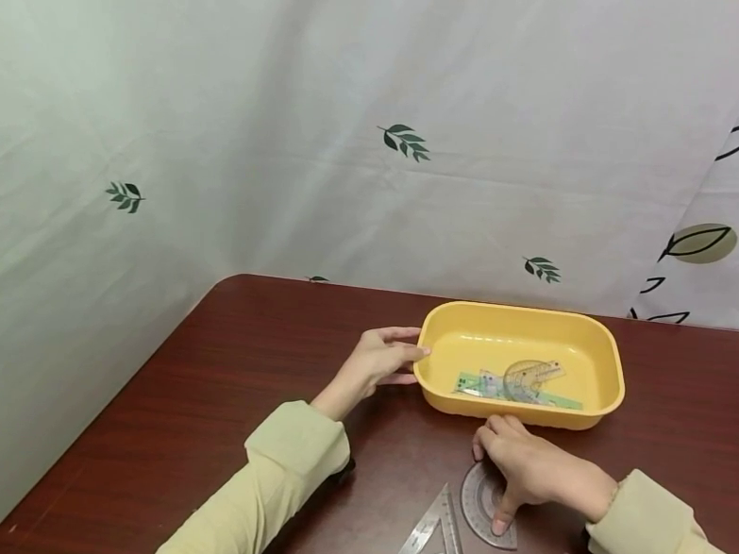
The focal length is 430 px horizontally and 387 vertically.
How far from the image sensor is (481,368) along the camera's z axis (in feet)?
1.835

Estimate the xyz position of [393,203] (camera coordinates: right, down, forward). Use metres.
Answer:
(0.032, -0.110, 0.583)

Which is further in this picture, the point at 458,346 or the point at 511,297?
the point at 511,297

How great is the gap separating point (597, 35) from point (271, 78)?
13.47 inches

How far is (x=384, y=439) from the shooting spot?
51.6cm

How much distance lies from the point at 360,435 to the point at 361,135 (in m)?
0.393

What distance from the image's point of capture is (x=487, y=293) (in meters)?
0.653

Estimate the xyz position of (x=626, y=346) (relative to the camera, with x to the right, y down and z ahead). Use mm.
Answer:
(379, 115, 591)

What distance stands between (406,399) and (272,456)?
0.206 meters

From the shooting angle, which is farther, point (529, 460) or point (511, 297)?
point (511, 297)

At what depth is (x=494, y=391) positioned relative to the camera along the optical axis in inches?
20.94

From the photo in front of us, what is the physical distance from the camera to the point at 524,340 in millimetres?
572

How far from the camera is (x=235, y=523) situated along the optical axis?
1.185ft

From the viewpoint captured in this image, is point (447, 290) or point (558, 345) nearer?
point (558, 345)

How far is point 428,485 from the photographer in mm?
467

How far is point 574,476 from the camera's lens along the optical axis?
13.80 inches

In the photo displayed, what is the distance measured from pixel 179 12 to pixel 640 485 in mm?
638

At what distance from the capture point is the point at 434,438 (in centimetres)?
50.5

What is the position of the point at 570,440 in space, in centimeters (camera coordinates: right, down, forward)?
(23.8, 21.8, 49.2)

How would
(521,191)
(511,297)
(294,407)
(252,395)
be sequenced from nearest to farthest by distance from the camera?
(294,407)
(521,191)
(252,395)
(511,297)

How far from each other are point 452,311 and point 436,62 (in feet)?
1.104

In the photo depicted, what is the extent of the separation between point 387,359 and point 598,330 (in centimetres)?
28.8

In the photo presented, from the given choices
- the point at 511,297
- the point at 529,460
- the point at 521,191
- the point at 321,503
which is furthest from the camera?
the point at 511,297
